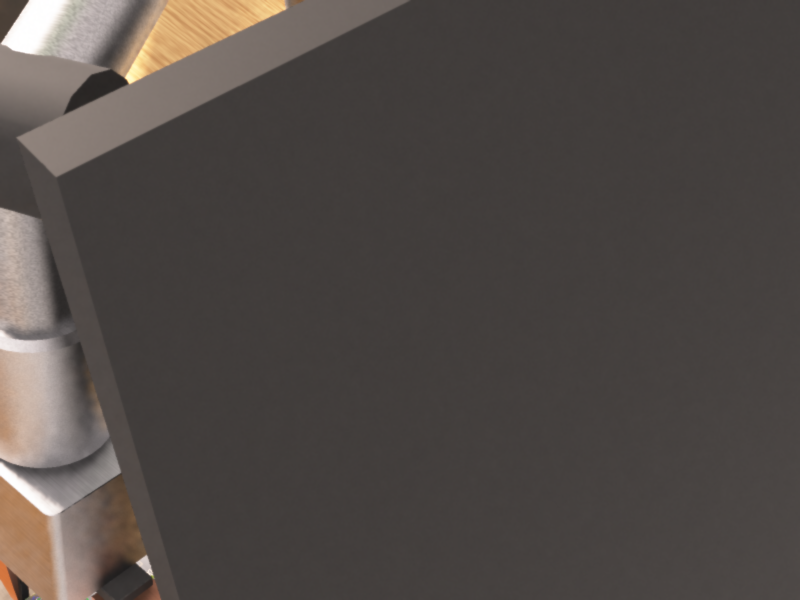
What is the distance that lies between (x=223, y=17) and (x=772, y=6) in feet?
2.81

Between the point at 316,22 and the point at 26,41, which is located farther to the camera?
the point at 26,41

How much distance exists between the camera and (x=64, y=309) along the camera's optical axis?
1.396 feet

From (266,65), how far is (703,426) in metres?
0.48

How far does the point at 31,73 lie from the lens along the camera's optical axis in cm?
37.6

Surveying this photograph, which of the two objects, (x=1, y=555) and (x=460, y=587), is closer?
(x=1, y=555)

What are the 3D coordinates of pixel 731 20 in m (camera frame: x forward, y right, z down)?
(0.479, 0.129, -0.109)

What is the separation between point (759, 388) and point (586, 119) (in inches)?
14.89

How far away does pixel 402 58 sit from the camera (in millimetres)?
360

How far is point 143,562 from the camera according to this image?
1.909ft

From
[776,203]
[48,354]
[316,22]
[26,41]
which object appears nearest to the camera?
[316,22]

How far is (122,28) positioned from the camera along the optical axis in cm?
41.2

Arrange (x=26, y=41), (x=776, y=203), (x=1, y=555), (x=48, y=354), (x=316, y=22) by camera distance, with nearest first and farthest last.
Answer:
(x=316, y=22), (x=26, y=41), (x=48, y=354), (x=1, y=555), (x=776, y=203)

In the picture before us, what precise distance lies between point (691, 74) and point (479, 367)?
0.14 meters

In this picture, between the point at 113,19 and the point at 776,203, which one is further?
the point at 776,203

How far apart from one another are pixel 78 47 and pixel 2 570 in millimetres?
285

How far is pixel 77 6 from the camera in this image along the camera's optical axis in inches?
15.87

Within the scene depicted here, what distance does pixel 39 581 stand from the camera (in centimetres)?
48.1

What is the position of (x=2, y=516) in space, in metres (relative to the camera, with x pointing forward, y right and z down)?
(0.477, -0.154, 0.084)

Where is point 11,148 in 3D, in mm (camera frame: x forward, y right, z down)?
(370, -117, -46)

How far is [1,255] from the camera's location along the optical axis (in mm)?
405

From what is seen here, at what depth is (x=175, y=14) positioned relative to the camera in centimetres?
126.9

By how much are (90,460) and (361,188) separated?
168 millimetres
